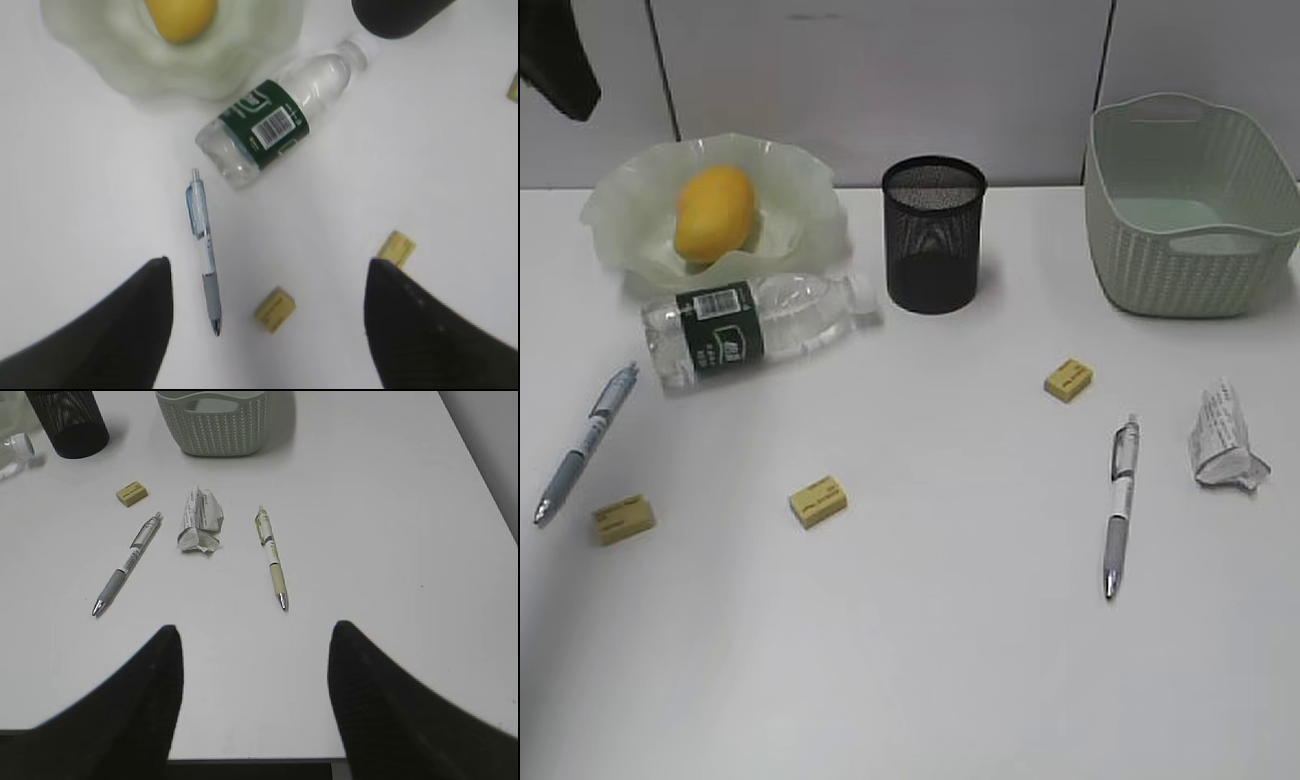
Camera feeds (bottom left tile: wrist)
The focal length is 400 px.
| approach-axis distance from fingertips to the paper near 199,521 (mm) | 322 |
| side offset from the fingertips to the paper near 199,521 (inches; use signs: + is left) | 2.2 |
